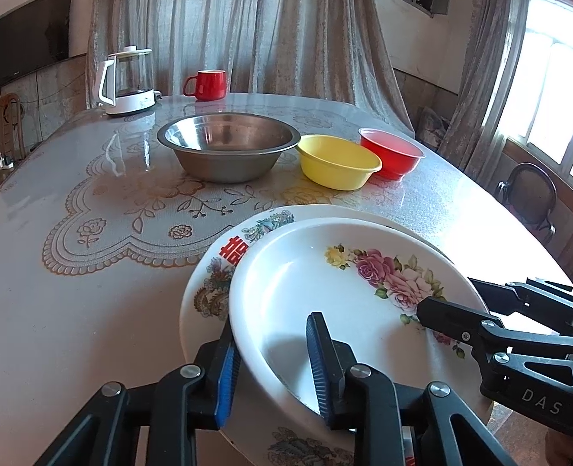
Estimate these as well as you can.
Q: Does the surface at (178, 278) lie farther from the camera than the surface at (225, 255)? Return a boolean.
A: True
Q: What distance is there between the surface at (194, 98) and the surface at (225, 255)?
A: 0.686 m.
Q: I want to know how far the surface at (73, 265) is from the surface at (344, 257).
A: 0.218 m.
